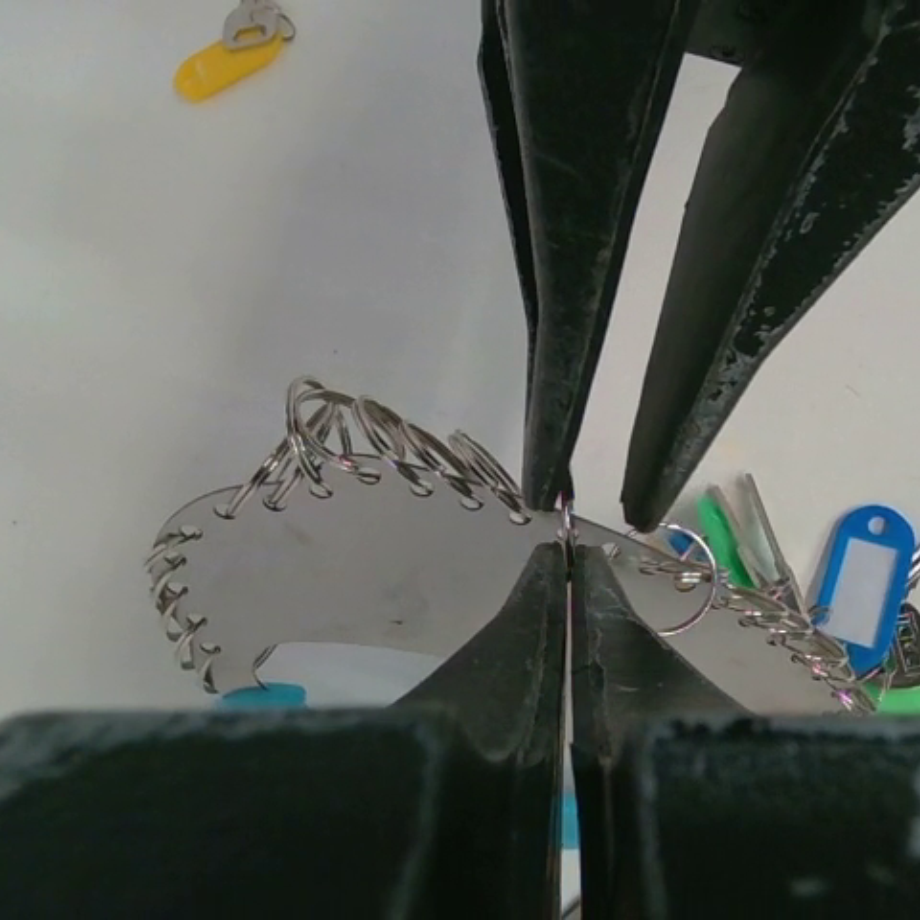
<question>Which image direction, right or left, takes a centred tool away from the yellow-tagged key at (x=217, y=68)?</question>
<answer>Right</answer>
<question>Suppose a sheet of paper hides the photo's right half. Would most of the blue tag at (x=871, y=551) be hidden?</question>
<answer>Yes</answer>
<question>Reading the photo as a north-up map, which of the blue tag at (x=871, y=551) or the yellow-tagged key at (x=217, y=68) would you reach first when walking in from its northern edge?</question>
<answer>The yellow-tagged key</answer>
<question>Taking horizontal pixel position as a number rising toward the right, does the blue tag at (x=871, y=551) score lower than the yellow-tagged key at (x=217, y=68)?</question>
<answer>No</answer>
